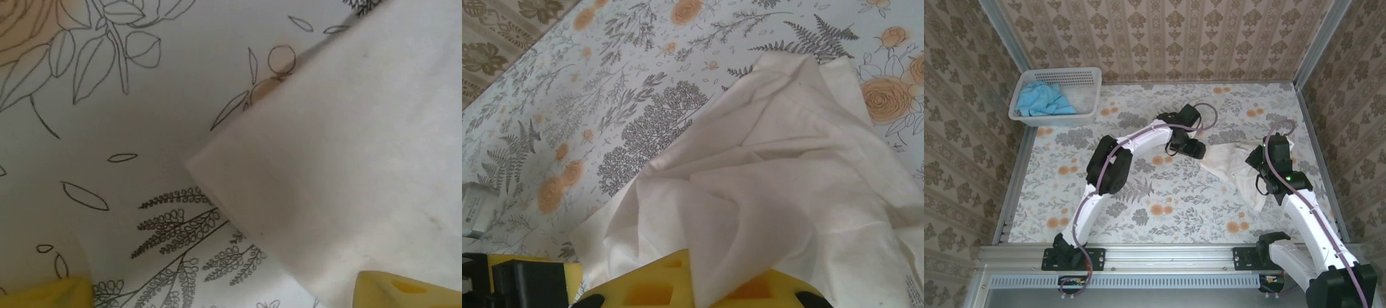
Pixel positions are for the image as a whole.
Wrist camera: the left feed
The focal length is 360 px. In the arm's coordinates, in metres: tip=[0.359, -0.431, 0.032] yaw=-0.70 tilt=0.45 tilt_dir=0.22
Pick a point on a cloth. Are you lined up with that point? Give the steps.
Cloth: pixel (369, 139)
Going straight down, the gripper lands at: (214, 275)
Offset right in the picture ≈ 0.049 m
Offset up in the picture ≈ 0.038 m
Picture right, in the arm's axes = (cos(yaw), sin(yaw)) = (cos(-0.70), sin(-0.70)) = (0.765, -0.644)
Picture up, in the arm's axes = (-sin(yaw), cos(yaw)) = (0.644, 0.765)
Move = offset right × picture right + offset up × picture up = 0.049 × (0.765, -0.644) + 0.038 × (0.644, 0.765) = (0.062, -0.002) m
New position = tip + move = (0.359, -0.431) + (0.062, -0.002) = (0.421, -0.433) m
Distance to move = √(0.062² + (-0.002)²) = 0.062 m
Lined up (within 0.02 m)? 0.062 ≥ 0.02, so no
